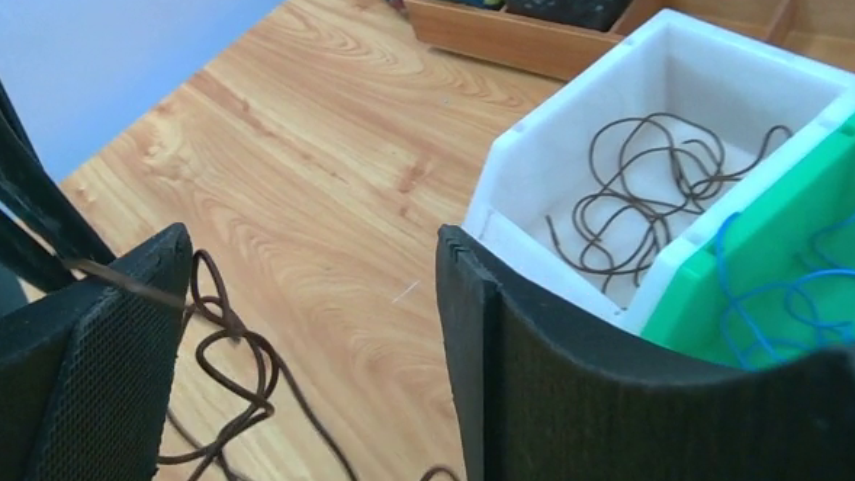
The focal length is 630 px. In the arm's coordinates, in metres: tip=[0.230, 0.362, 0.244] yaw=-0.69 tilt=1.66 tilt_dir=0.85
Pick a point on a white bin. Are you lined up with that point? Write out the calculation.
White bin: pixel (685, 69)
Going straight down, the gripper lands: below the picture
Offset right in the picture ≈ 0.167 m
Offset up in the picture ≈ 0.221 m
Picture right, in the arm's axes = (cos(yaw), sin(yaw)) = (cos(-0.69), sin(-0.69)) = (0.771, -0.637)
Picture up, in the arm's axes = (-sin(yaw), cos(yaw)) = (0.637, 0.771)
Move = offset right × picture right + offset up × picture up = 0.167 × (0.771, -0.637) + 0.221 × (0.637, 0.771) = (0.270, 0.064) m
Target = tip + move = (0.230, 0.362) + (0.270, 0.064) = (0.500, 0.426) m
Length of the move = √(0.270² + 0.064²) = 0.277 m
Lined up (within 0.02 m)? 0.277 ≥ 0.02, so no
